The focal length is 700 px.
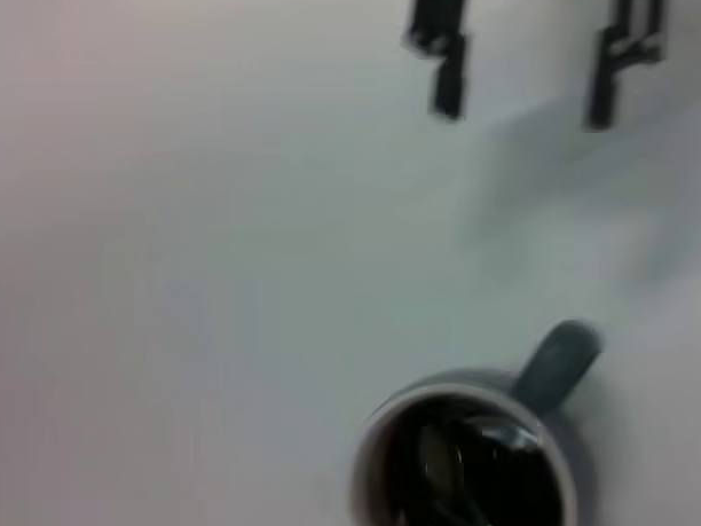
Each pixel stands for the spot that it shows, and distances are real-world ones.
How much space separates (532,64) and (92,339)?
285 millimetres

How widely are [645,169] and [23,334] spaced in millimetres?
358

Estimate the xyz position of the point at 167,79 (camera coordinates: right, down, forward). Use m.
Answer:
(-0.109, -0.110, 0.420)

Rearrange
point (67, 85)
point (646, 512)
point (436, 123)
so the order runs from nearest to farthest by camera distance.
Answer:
1. point (646, 512)
2. point (436, 123)
3. point (67, 85)

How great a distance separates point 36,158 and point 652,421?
1.249ft

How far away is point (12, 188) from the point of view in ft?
1.462

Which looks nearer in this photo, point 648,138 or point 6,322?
point 648,138

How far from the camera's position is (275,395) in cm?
36.4

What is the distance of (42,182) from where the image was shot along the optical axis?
43.8 centimetres

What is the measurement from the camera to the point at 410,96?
367mm

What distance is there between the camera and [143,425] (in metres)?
0.387

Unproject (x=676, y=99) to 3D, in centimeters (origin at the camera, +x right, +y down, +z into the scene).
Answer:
(14.9, -7.5, 32.4)

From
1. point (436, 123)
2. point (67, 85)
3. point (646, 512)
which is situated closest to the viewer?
point (646, 512)

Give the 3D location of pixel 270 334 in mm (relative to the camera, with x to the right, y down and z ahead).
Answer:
(-42, 38, 371)

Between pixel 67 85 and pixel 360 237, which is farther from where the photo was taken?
pixel 67 85

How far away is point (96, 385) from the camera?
1.315 feet

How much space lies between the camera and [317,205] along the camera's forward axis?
0.374 meters

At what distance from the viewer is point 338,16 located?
389 mm

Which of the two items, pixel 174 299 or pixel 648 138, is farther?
pixel 174 299

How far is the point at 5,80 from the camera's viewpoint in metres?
0.463

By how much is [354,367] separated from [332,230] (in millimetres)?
73

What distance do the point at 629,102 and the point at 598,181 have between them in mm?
40

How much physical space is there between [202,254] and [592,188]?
209 millimetres
